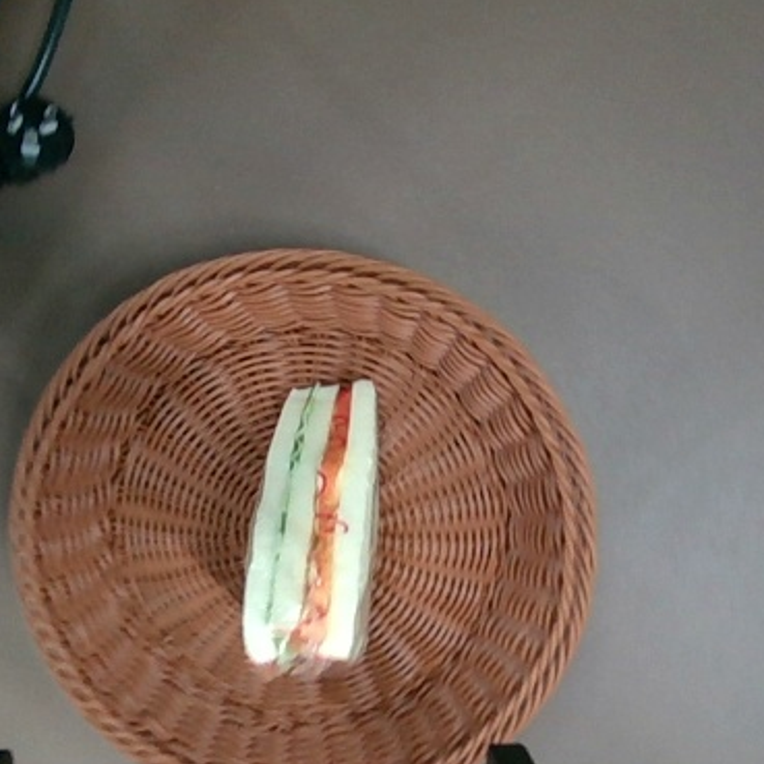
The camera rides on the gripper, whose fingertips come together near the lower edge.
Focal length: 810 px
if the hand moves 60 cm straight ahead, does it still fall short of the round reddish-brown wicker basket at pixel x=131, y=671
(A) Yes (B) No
B
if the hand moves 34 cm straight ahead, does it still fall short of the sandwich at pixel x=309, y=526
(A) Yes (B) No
B
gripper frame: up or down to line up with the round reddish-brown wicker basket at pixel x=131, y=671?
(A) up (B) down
B
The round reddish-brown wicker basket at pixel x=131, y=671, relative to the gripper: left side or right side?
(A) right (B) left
B
